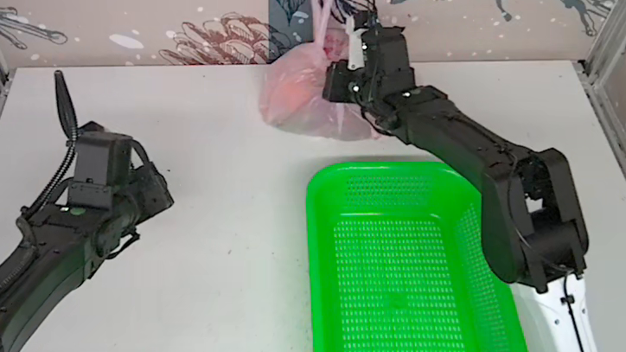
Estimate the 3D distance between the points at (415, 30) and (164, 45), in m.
0.499
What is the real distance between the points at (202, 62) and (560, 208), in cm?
79.7
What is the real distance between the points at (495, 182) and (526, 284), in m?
0.114
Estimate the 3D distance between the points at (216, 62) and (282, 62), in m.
0.188
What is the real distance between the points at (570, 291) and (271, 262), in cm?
45.3
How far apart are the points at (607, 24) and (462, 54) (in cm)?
27.2
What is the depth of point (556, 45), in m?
1.248
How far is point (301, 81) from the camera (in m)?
1.113
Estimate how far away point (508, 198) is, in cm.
59.5
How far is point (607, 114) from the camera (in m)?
1.242
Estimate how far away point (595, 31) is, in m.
1.239
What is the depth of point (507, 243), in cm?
65.5
